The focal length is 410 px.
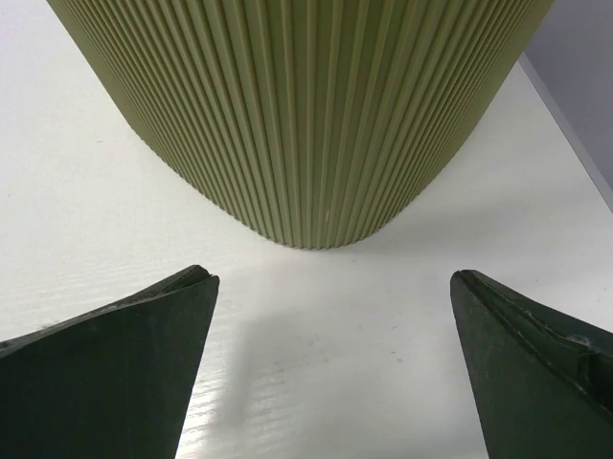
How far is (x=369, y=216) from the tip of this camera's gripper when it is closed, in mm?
55

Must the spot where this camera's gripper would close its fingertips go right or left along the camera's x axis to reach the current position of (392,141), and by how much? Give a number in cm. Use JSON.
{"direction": "right", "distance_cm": 2.0}

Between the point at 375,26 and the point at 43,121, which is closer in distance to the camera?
the point at 375,26

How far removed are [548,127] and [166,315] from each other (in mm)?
277

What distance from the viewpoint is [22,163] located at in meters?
0.24

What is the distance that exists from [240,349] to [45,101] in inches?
7.97

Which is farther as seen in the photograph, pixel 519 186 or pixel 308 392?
pixel 519 186

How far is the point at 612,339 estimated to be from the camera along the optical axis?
82 mm

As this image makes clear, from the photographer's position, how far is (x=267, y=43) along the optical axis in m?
0.10

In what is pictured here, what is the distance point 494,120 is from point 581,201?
0.08 metres

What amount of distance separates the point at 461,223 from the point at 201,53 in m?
0.17

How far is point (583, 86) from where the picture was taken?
0.27m

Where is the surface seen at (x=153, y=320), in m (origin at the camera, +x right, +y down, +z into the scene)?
(-0.038, 0.023, 0.105)

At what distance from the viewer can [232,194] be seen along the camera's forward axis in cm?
19.6

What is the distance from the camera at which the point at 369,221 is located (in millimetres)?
199

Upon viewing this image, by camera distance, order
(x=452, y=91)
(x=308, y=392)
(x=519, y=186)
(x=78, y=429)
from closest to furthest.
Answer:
1. (x=78, y=429)
2. (x=452, y=91)
3. (x=308, y=392)
4. (x=519, y=186)

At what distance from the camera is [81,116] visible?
0.864ft

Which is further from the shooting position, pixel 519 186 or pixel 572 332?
pixel 519 186

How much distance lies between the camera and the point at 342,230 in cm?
19.9

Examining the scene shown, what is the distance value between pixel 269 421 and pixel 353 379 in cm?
4.1

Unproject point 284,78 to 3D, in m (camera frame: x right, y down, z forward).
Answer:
(-0.006, -0.040, 0.111)

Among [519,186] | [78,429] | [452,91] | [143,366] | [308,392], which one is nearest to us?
[78,429]

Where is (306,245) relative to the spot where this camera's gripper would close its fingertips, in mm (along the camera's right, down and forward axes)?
(-9, -10, 63)

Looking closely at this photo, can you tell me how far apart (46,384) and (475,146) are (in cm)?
25.8

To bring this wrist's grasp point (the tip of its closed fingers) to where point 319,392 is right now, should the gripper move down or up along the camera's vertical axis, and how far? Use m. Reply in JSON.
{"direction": "down", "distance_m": 0.056}

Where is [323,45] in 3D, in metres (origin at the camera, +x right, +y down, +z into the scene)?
(0.004, -0.045, 0.100)

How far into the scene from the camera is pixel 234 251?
220 mm
